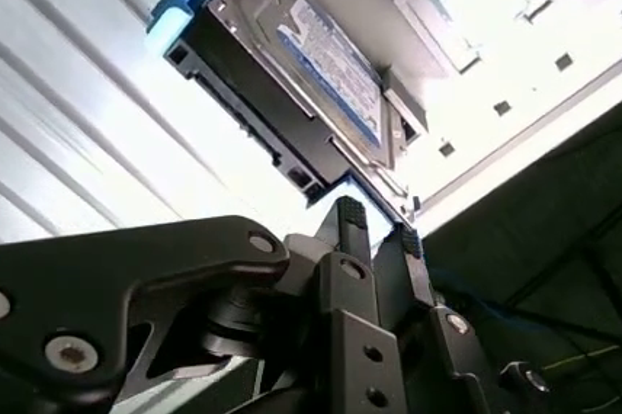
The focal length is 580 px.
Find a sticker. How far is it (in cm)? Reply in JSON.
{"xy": [321, 45], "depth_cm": 24.4}
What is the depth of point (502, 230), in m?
1.298
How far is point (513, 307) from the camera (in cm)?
127.9
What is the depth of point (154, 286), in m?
0.088
